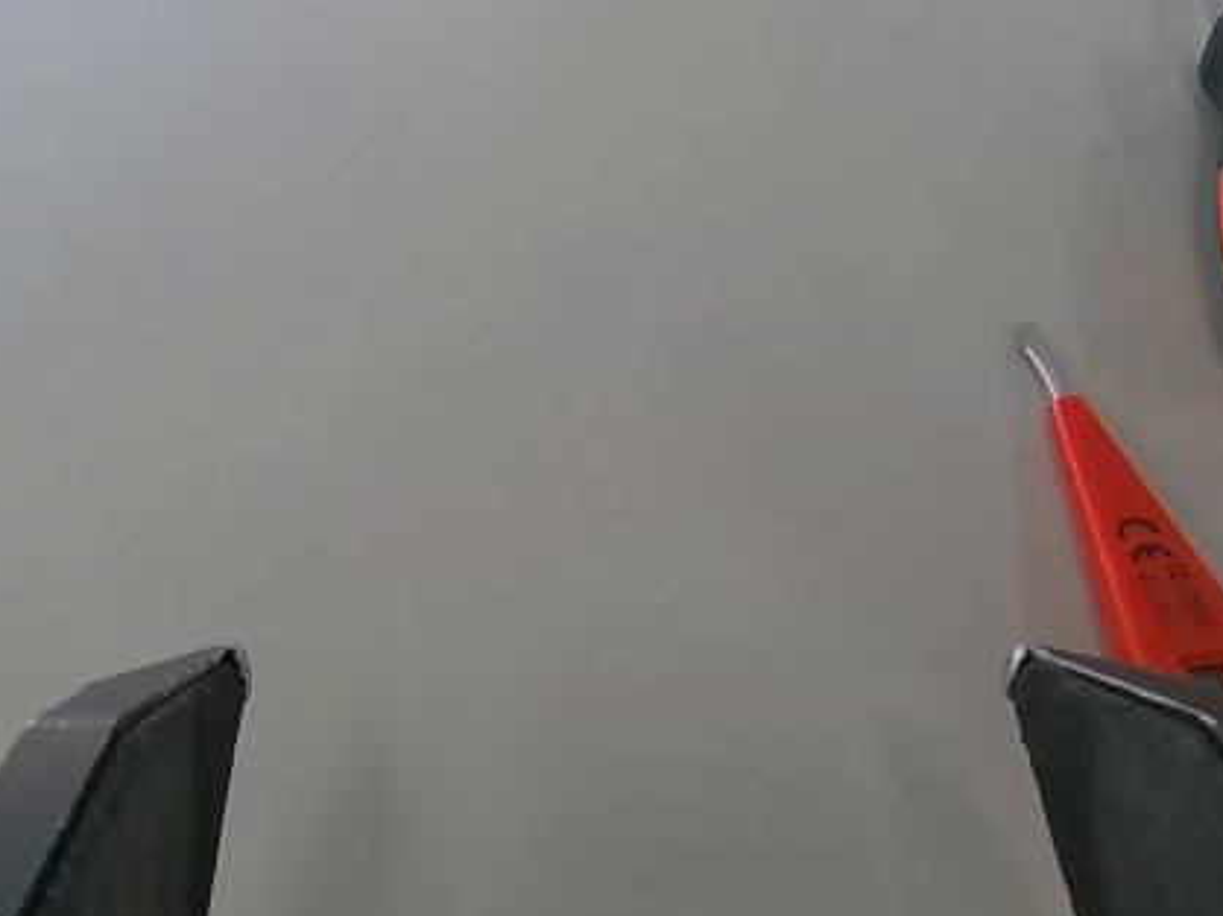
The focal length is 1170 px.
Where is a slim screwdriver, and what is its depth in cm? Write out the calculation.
Position in the image: (1151, 551)
Endpoints: (1089, 585), (1176, 521)
Span in the image = √((1176 - 1089)² + (585 - 521)²) = 108 px
Real span ≈ 1.4 cm
Depth = focal length · real span / span in the image = 1170 · 1.4 / 108 = 15.2 cm
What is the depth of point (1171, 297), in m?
0.166
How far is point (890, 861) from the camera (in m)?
0.132
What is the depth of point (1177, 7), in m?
0.193
